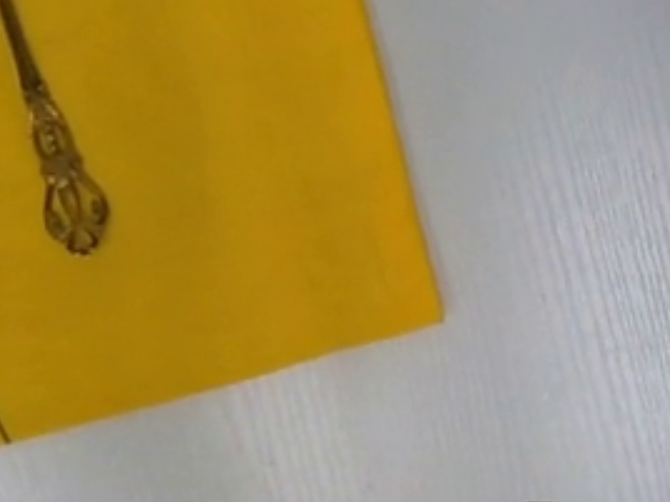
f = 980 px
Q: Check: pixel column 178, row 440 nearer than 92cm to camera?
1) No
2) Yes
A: 2
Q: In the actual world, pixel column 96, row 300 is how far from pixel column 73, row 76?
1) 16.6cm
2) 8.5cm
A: 2
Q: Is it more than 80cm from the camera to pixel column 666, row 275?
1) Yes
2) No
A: 2
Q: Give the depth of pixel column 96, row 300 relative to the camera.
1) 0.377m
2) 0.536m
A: 1
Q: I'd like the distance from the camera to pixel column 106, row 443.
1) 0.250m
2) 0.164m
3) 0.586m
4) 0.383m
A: 4
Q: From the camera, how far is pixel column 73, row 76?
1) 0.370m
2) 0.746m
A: 1
